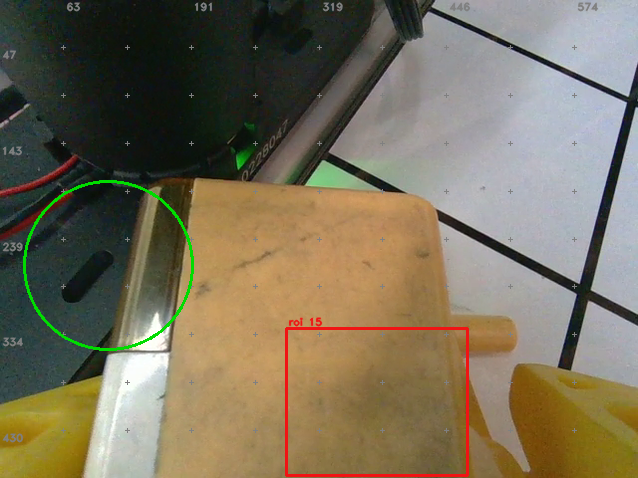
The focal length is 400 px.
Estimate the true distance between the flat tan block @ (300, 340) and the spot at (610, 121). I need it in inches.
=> Around 6.7 inches.
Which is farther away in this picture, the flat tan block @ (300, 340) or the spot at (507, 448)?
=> The spot at (507, 448).
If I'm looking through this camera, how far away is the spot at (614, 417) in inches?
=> Around 2.5 inches.
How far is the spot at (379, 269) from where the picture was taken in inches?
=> Around 2.9 inches.
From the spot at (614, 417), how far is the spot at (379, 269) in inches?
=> Around 1.8 inches.
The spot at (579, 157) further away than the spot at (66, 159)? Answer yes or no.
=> Yes.
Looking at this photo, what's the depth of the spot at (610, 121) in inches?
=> Around 6.4 inches.
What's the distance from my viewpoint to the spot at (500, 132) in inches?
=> Around 6.1 inches.
